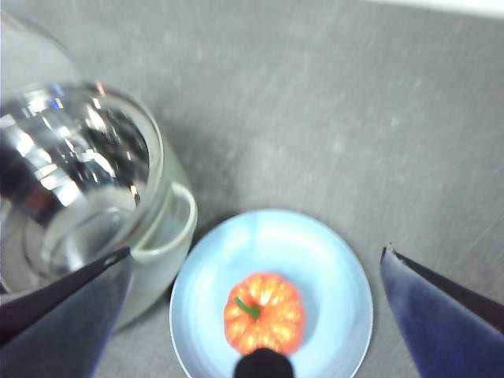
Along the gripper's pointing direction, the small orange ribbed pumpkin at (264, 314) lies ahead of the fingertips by 13.8 cm.
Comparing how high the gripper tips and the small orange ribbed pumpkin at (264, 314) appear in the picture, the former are higher.
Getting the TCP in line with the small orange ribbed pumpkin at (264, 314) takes 0.6 cm right and 14.7 cm down.
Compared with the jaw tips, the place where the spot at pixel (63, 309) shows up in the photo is lower.
